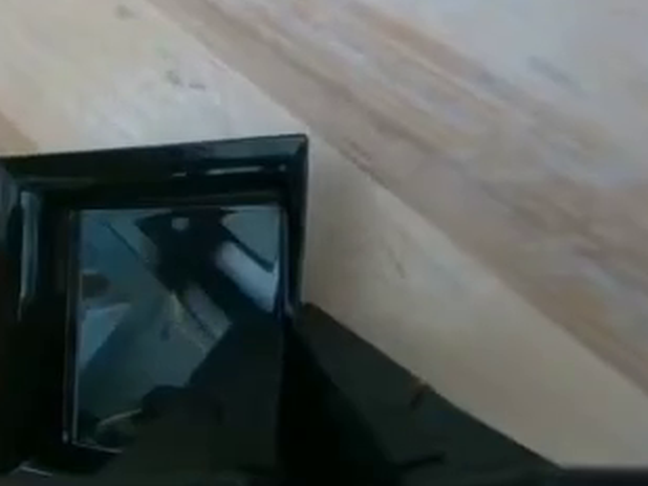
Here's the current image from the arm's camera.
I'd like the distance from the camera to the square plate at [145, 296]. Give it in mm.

About 115 mm from the camera.

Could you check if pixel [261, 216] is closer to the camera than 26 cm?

yes

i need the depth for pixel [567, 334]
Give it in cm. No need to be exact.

It's 10 cm away.

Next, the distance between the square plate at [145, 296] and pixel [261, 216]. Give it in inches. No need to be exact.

Looks like 1 in.

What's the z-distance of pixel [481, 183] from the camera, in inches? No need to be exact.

Maybe 4 in.

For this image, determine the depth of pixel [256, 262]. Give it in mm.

Somewhere near 111 mm.

